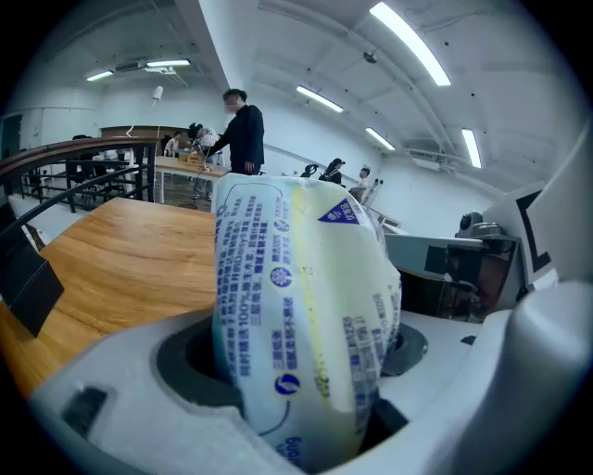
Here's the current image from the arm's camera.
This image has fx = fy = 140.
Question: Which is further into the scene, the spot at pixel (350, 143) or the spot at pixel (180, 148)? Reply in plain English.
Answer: Seen from the camera, of the spot at pixel (350, 143) and the spot at pixel (180, 148) the further one is the spot at pixel (350, 143).

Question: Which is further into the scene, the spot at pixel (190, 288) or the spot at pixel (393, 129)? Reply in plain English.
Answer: Seen from the camera, of the spot at pixel (190, 288) and the spot at pixel (393, 129) the further one is the spot at pixel (393, 129).

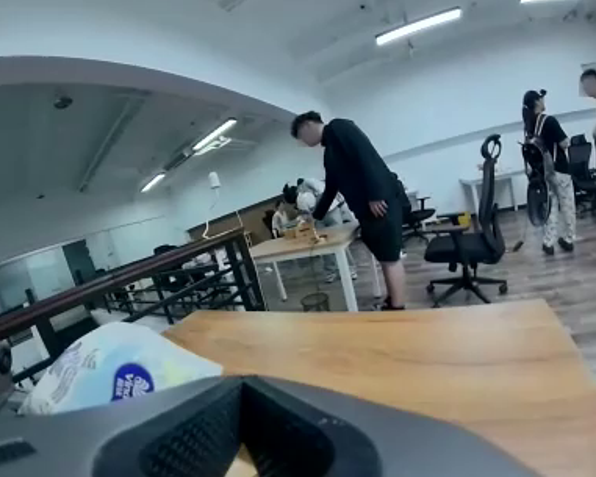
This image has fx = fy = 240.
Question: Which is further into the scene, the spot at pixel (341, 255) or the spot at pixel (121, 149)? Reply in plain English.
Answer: Seen from the camera, of the spot at pixel (341, 255) and the spot at pixel (121, 149) the further one is the spot at pixel (121, 149).

